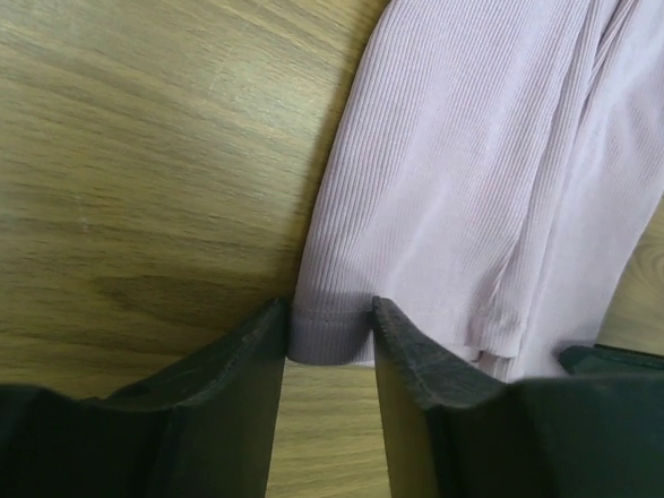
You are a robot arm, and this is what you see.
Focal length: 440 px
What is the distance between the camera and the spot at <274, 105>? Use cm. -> 13.2 centimeters
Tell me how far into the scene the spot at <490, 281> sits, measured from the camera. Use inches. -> 7.5 inches
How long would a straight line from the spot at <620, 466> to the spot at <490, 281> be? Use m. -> 0.168 meters
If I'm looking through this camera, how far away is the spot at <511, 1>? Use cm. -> 15.7 centimeters
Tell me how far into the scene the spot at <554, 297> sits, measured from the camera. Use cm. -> 22.3 centimeters
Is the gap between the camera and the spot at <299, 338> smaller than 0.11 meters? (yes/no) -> No
